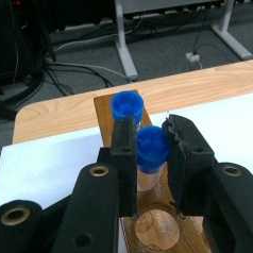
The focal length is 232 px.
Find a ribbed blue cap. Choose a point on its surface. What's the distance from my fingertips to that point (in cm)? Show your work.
Where the fingertips would meet: at (149, 143), depth ~ 11.4 cm
Ribbed blue cap: at (152, 145), depth ~ 9.3 cm
Forward = object depth - fingertip depth = 9.3 - 11.4 = -2.1 cm
Right of the fingertips ~ 0.0 cm
Down from the fingertips ~ 0.0 cm
Total distance = sqrt(forward**2 + right**2 + down**2) = sqrt((-2.1)**2 + 0.0**2 + 0.0**2) = 2.1 cm
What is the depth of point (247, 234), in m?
0.049
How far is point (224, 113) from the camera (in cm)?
27.9
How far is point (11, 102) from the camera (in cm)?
127.7
